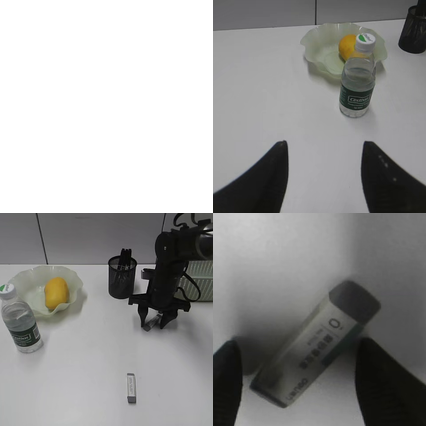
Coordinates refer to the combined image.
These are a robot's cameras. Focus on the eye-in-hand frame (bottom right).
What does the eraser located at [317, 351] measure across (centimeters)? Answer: About 1.8 centimeters
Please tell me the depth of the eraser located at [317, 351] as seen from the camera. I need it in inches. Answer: About 4.4 inches
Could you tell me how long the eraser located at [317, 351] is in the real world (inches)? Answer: About 2.3 inches
